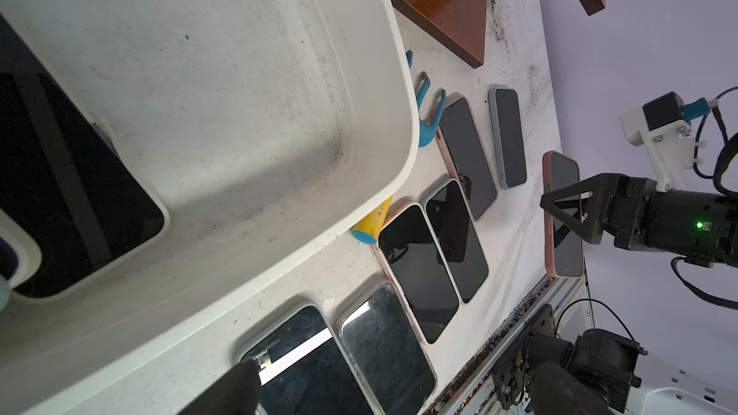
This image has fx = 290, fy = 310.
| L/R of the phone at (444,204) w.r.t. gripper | right |
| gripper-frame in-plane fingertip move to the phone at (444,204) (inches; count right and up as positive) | 2.3, -2.4 |
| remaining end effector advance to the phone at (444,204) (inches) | 10.6 |
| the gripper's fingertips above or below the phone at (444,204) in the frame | below |
